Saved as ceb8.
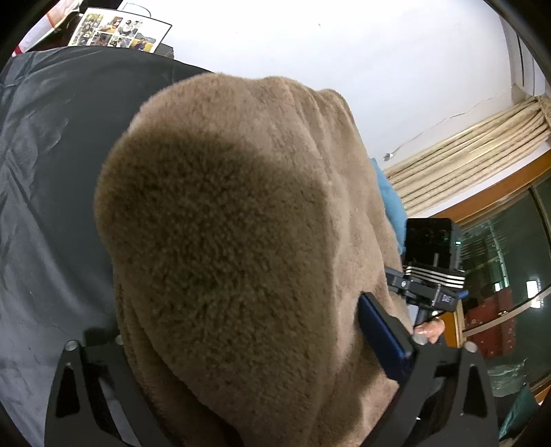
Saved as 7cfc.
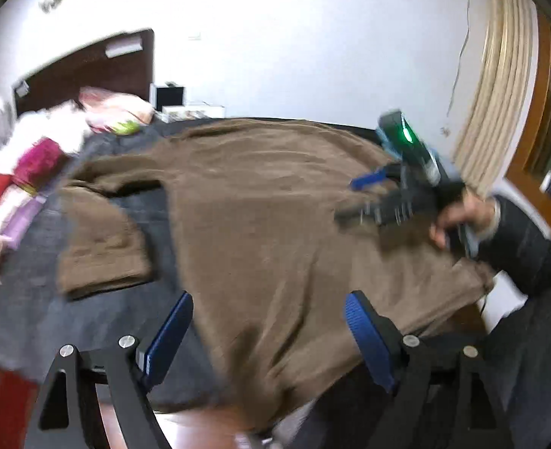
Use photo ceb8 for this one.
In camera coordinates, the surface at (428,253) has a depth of 18.8 cm.
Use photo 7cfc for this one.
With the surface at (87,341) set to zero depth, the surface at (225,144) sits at 32.4 cm.
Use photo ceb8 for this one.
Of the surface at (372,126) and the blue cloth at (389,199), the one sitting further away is the surface at (372,126).
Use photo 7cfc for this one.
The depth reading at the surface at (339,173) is 43.9 cm.
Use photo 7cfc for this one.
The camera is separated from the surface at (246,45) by 94.9 cm.
